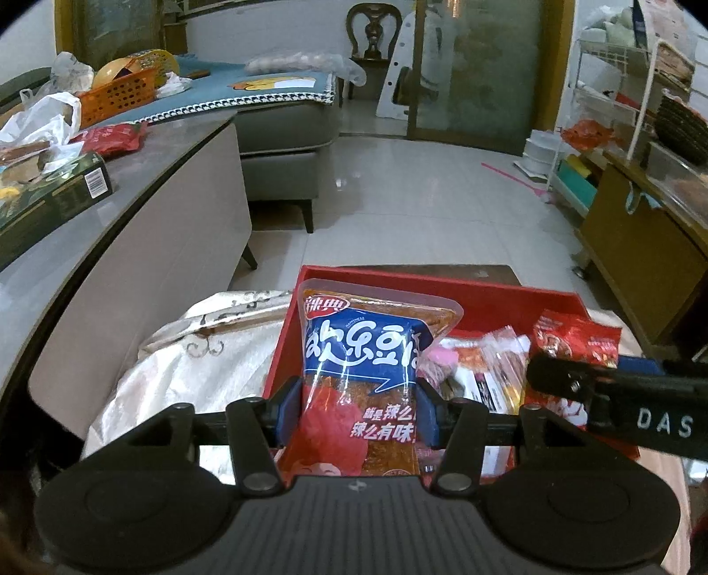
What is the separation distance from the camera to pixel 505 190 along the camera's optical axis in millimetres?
1202

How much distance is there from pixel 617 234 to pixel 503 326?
599 mm

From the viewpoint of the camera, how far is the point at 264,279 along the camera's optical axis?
0.78m

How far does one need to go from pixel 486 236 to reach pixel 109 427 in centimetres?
102.5

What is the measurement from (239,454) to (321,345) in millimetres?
82

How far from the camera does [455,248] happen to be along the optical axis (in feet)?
2.97

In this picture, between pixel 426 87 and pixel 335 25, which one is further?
pixel 335 25

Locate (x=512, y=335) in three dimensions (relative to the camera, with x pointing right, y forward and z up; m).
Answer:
(0.148, 0.288, -0.027)

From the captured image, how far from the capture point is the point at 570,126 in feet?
2.92

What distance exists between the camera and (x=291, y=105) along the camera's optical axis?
23.96 inches

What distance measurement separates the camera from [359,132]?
1.63 m

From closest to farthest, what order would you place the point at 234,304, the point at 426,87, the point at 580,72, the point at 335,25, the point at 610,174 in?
the point at 234,304, the point at 610,174, the point at 580,72, the point at 426,87, the point at 335,25

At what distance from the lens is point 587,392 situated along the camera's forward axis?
0.331ft

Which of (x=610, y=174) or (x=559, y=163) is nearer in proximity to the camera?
(x=610, y=174)

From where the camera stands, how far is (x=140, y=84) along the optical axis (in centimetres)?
63.0

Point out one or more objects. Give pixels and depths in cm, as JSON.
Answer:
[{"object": "red box", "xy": [487, 294], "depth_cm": 29.4}, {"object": "red packet", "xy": [575, 339], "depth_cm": 14.9}, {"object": "blue-and-orange packet", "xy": [361, 376], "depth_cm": 13.8}]

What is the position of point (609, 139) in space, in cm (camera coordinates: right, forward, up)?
(78.9, 69.4, 52.3)

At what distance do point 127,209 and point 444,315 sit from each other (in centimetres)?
32.4
